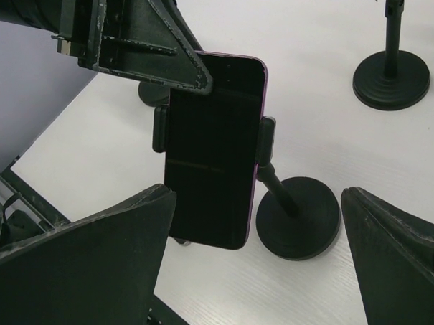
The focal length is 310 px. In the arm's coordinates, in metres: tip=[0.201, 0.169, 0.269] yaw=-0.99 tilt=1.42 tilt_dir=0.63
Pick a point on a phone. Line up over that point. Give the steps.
Phone: pixel (212, 154)
Going straight down, the gripper lands at: (325, 277)
Offset right in the picture: about -0.051 m
Offset up in the picture: about 0.056 m
Picture right, in the arm's axes = (cos(yaw), sin(yaw)) = (cos(-0.99), sin(-0.99)) = (0.549, -0.836)
Picture up, in the arm's axes = (-sin(yaw), cos(yaw)) = (0.836, 0.549)
Move = offset right * picture right + offset up * picture up = -0.051 * (0.549, -0.836) + 0.056 * (0.836, 0.549) = (0.019, 0.073) m
Goal = tip + move = (0.201, 0.169) + (0.019, 0.073) = (0.220, 0.242) m
Length of the move = sqrt(0.019^2 + 0.073^2) = 0.075 m
Lined up to begin with (within 0.02 m)? 0.075 >= 0.02, so no
